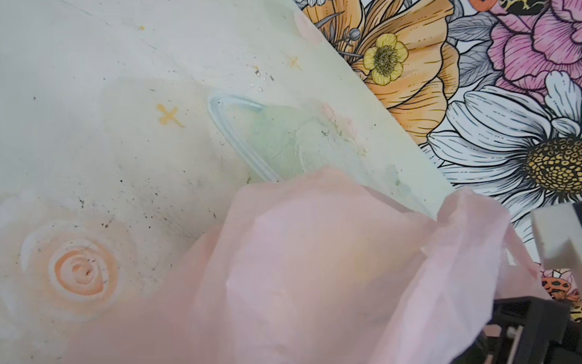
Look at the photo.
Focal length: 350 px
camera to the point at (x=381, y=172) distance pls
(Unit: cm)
The point at (x=381, y=172) sits about 46.2 centimeters away.
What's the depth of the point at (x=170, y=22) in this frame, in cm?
About 32.3 centimeters from the camera.
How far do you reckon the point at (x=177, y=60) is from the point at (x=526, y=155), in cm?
Close to 50.8 centimeters.
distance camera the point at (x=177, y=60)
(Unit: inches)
Maybe 12.0 inches.
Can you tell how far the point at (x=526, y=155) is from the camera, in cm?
Somewhere near 56.4 centimeters.
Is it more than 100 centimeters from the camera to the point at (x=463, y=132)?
no
